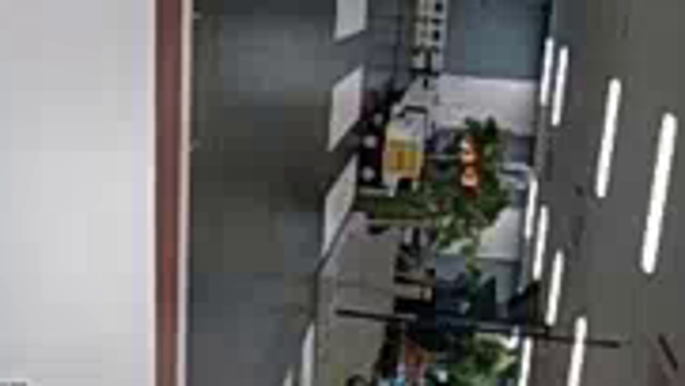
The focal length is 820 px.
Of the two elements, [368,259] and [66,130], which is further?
[368,259]

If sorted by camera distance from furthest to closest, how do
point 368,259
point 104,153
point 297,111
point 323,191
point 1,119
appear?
point 368,259 → point 323,191 → point 297,111 → point 104,153 → point 1,119

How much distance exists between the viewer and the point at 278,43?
462.4 cm

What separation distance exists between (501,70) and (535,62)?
0.508 metres

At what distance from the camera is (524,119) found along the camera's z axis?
1210.5 centimetres

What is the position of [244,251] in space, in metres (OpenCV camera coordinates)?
(-0.508, 0.303, 4.287)

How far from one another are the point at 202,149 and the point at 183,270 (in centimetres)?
51.0

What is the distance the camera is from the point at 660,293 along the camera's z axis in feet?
19.656

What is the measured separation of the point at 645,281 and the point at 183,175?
455.5 cm

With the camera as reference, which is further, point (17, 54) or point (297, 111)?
point (297, 111)

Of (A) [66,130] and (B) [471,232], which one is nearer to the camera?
(A) [66,130]

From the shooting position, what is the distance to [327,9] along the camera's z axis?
613.4 centimetres

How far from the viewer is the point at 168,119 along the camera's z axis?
2.960m

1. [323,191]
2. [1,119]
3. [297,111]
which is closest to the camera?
[1,119]

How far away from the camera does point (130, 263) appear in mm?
608

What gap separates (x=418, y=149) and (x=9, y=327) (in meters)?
8.639

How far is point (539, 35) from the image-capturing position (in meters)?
11.983

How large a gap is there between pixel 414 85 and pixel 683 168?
6.882m

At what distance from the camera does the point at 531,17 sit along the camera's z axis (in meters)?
11.997

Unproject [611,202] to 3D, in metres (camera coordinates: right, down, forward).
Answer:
(2.621, 0.090, 7.935)

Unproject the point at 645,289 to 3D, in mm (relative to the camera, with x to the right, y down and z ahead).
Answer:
(2375, 755, 6381)

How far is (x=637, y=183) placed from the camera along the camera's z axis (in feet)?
23.129

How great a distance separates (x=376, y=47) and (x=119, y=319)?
354.87 inches
